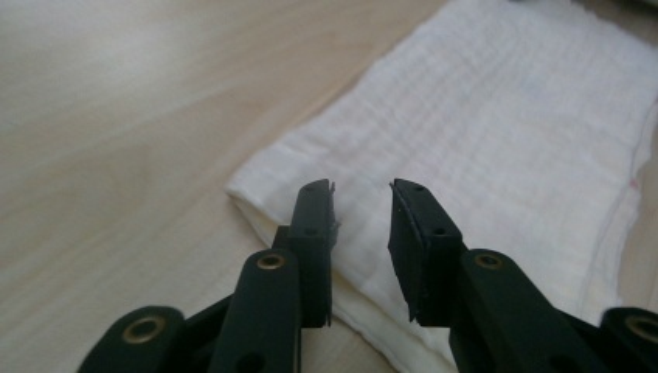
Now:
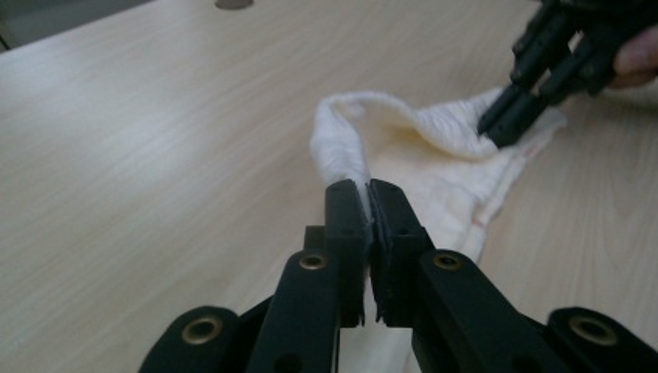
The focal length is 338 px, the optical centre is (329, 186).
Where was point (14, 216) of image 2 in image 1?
out of view
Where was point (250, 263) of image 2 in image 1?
[285, 101]
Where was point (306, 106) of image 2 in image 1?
out of view
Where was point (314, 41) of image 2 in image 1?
out of view
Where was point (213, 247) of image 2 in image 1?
[242, 78]
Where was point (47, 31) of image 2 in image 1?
out of view
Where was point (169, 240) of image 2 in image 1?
[191, 61]
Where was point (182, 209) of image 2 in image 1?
[206, 35]
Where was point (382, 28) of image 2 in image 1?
out of view
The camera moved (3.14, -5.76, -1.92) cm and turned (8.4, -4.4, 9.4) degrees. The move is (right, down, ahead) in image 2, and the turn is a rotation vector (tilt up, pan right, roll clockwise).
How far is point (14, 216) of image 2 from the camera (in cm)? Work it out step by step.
Same point in image 1: out of view, so can't triangulate
Depth by eye ≈ 20.9 cm
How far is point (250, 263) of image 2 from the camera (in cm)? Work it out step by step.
Same point in image 1: (285, 101)
Lens distortion: small
Corrected for the turn = (285, 101) rotated by (-8.4, 4.4, -9.4) degrees = (303, 158)
Shift in y = 158 - 263 = -105 px
Pixels from centre = 158 - 186 = -28 px
Depth = (focal length * move down - pixels from centre * move ahead) / shift = (338 * (-5.76) - (-28) * (-1.92)) / (-105) = (-1946.88 - 53.76) / (-105) = -2000.64 / (-105) = 19.1 cm
